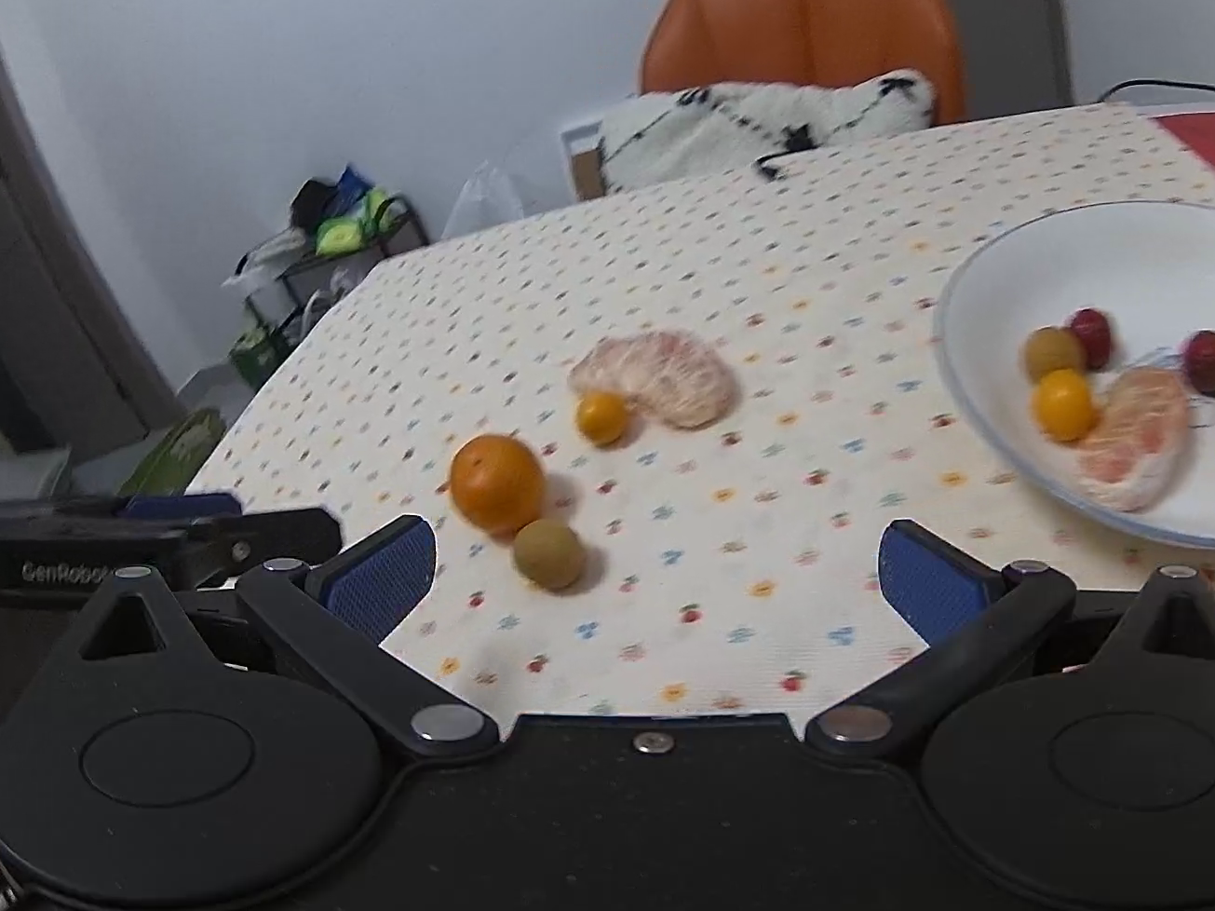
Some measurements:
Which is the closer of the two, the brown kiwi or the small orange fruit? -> The brown kiwi
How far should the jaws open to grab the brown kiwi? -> 2.8 centimetres
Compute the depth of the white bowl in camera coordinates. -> 25.2 centimetres
